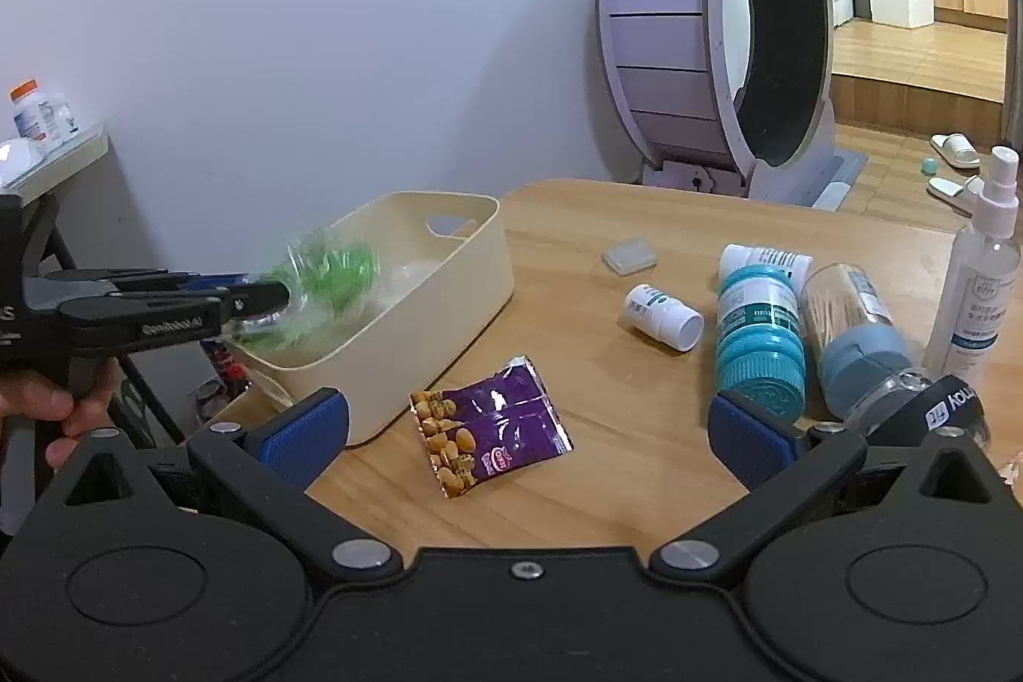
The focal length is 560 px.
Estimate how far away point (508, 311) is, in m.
0.399
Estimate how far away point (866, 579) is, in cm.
4.3
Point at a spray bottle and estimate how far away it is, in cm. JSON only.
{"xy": [981, 264], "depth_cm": 19.2}
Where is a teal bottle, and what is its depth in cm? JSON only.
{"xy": [759, 325], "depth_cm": 26.1}
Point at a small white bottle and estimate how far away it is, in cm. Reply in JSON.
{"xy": [661, 318], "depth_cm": 32.1}
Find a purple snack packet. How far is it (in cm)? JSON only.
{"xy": [489, 429], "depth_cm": 27.9}
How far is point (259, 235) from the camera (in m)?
0.874
